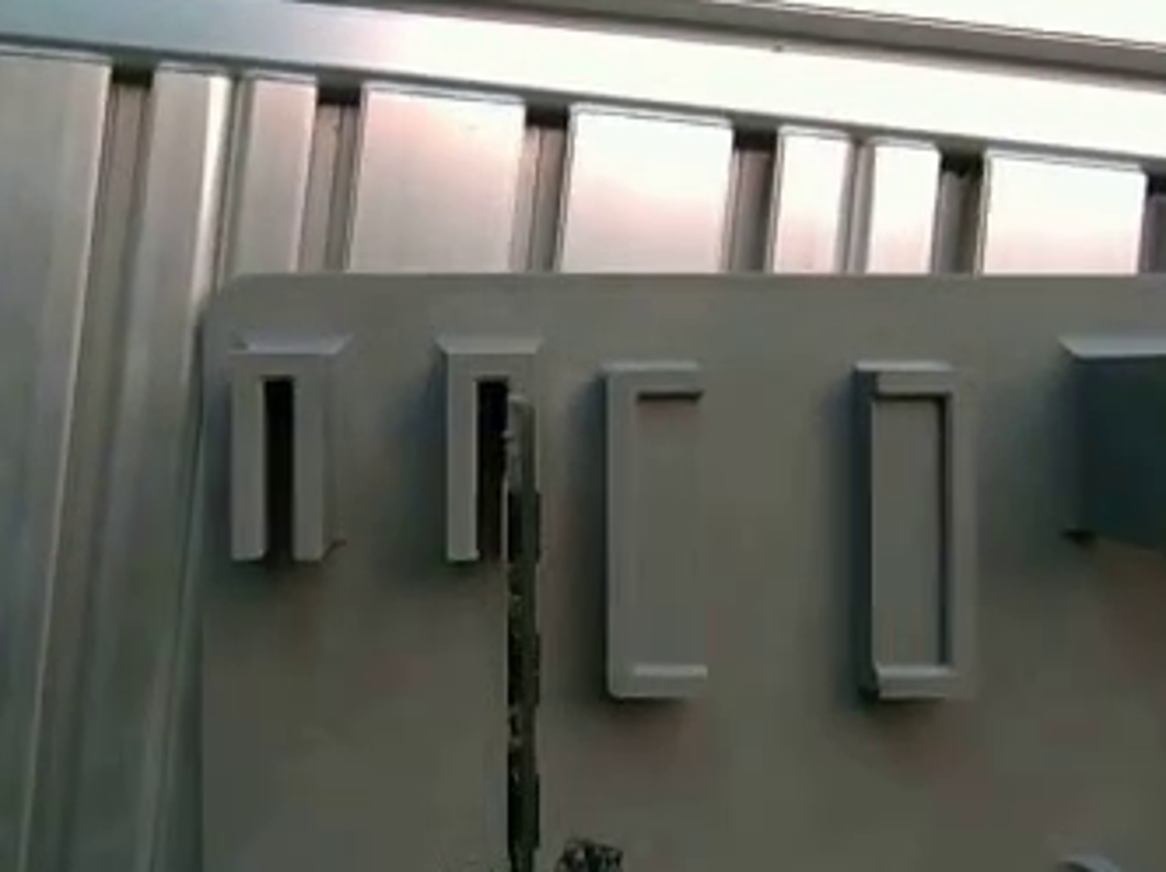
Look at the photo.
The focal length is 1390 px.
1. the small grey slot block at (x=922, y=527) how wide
Maybe 0.02 metres.
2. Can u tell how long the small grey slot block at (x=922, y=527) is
Maybe 0.06 metres.
